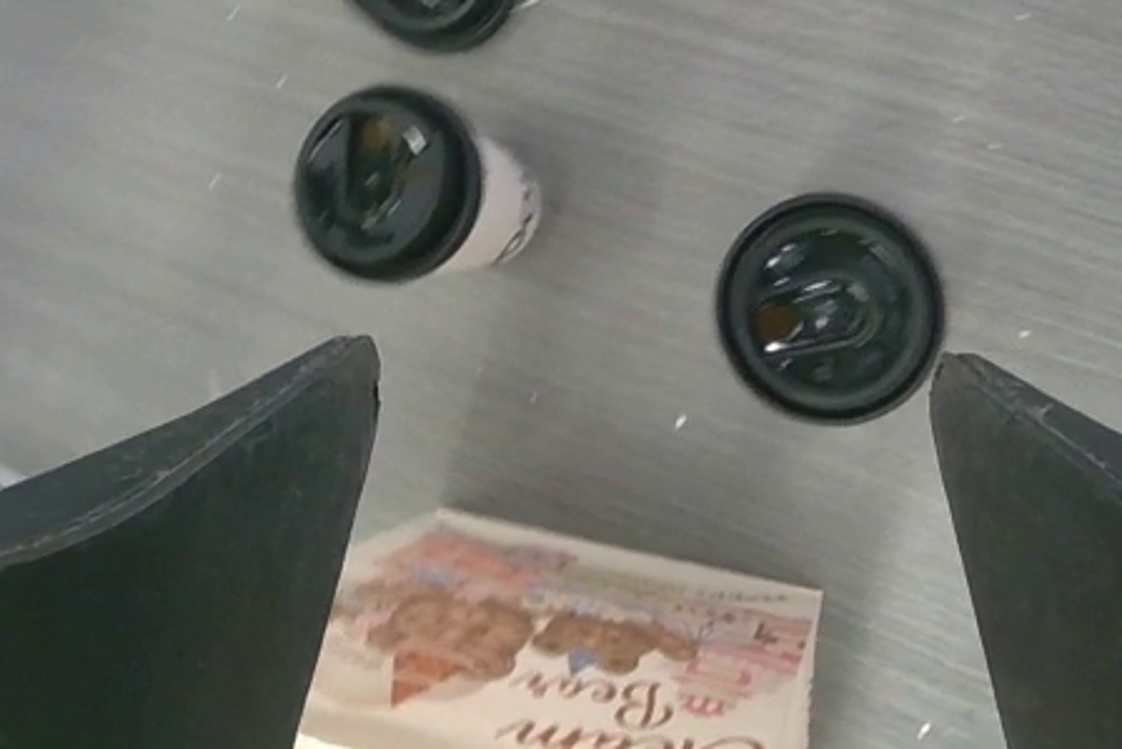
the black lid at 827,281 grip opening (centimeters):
8.5
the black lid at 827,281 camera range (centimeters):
36.6
